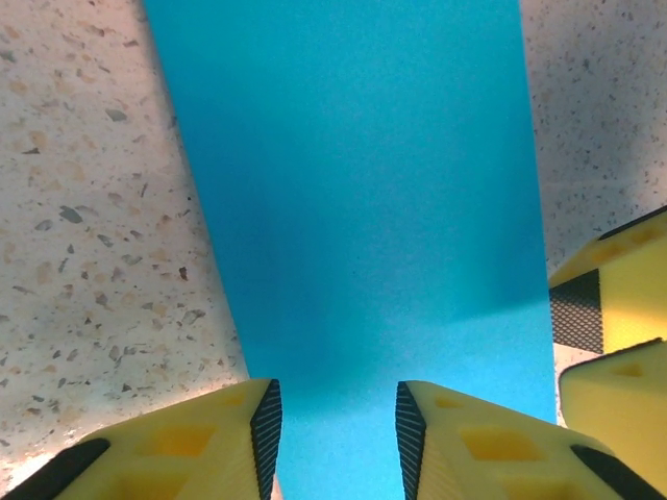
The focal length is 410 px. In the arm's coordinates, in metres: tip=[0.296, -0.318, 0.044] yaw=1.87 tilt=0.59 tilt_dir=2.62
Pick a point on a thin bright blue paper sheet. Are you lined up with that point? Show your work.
Thin bright blue paper sheet: pixel (357, 130)
Going straight down, the gripper lands at: (296, 359)
Offset right in the image ≈ 0.021 m
Offset up in the image ≈ 0.067 m
Image right, in the arm's axes = (cos(yaw), sin(yaw)) = (cos(1.87), sin(1.87)) = (-0.295, 0.956)
Image up, in the arm's axes = (-sin(yaw), cos(yaw)) = (-0.956, -0.295)
Move = offset right * image right + offset up * image up = 0.021 * (-0.295, 0.956) + 0.067 * (-0.956, -0.295) = (-0.070, 0.000) m
Goal = tip + move = (0.296, -0.318) + (-0.070, 0.000) = (0.226, -0.318) m
Length of the move = sqrt((-0.070)^2 + 0.000^2) = 0.070 m
Lined up (within 0.02 m)? 0.070 >= 0.02, so no
